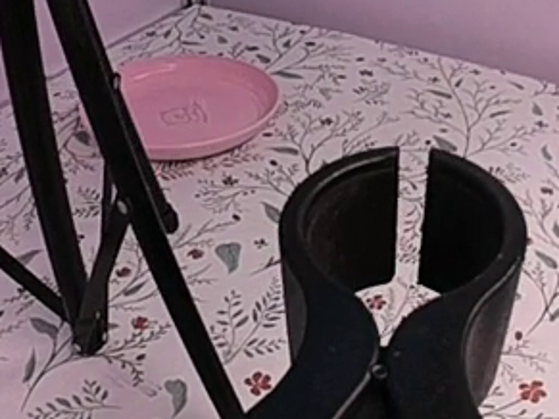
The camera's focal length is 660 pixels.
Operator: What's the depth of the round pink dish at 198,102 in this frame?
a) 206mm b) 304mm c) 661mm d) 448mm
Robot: c)
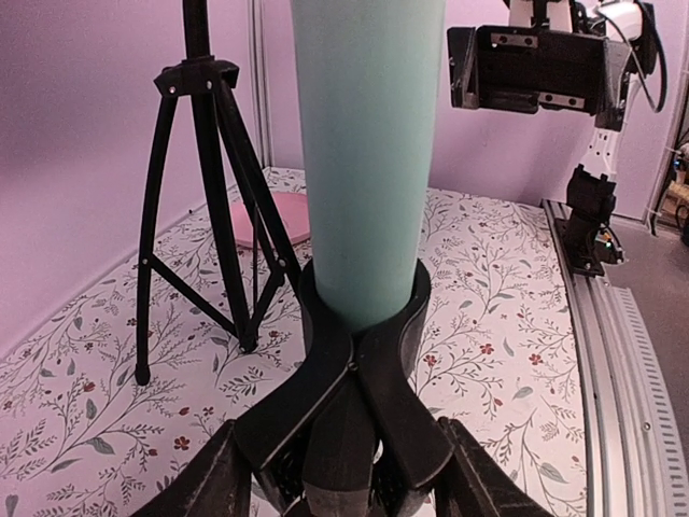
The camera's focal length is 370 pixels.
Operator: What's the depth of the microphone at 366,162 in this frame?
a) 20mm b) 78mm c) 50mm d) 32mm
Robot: b)
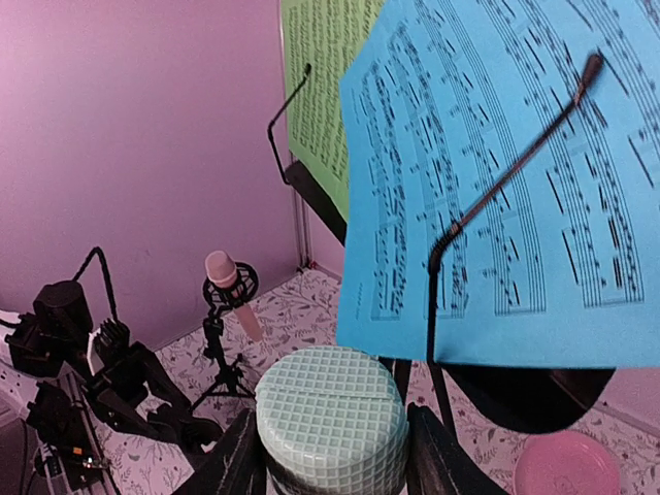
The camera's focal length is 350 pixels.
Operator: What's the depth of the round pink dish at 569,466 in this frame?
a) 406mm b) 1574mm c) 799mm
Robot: a)
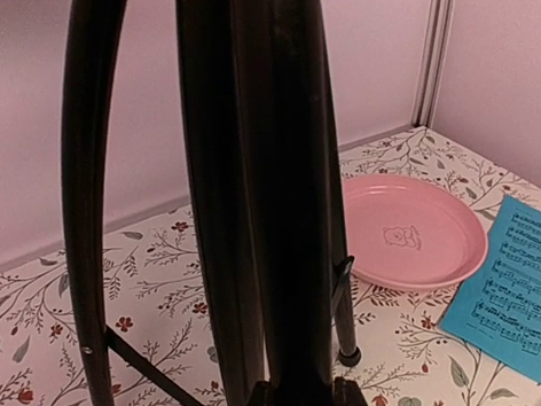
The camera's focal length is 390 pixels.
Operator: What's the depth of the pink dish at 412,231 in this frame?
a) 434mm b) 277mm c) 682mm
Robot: a)
